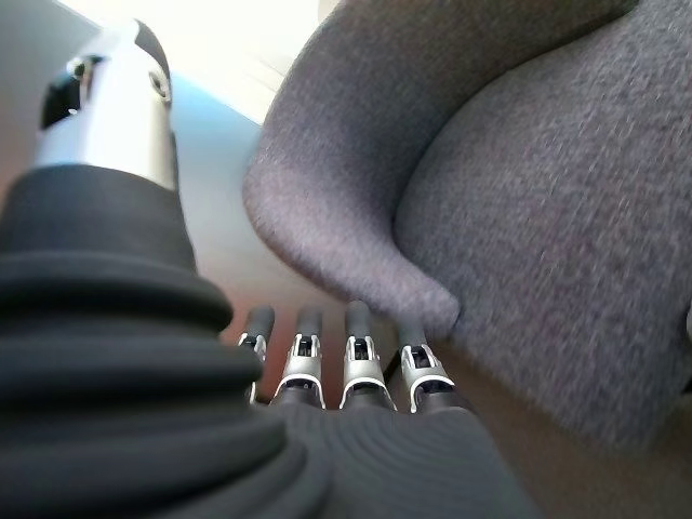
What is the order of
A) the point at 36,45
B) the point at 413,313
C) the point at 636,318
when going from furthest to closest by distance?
the point at 36,45 → the point at 413,313 → the point at 636,318

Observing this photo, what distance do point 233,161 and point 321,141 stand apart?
0.265 meters

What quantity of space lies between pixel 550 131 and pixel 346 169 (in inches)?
16.75

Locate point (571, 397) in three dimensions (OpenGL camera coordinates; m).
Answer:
(0.252, -0.159, -0.350)

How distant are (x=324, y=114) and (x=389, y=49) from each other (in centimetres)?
20.3

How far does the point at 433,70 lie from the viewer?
0.785 metres

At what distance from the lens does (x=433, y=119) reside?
0.852 meters

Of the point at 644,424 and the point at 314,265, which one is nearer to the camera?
the point at 644,424

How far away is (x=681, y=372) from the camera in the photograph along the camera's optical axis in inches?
13.31

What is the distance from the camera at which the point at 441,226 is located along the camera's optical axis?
657mm

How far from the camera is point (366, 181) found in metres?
0.847

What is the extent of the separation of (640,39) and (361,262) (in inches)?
19.11

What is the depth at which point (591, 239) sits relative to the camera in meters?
0.397

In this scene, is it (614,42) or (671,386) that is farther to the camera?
(614,42)

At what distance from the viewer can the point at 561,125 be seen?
0.512m

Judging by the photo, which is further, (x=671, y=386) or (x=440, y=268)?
(x=440, y=268)

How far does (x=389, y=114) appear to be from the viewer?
84.7 cm

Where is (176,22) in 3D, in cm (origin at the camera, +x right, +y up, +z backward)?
(-55.7, 83.8, -133.2)

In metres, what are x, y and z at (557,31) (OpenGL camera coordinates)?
(0.412, 0.364, -0.606)

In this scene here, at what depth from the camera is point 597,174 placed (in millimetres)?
427

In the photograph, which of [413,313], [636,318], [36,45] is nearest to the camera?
[636,318]

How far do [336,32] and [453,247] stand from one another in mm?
581

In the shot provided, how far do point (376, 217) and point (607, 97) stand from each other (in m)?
0.443
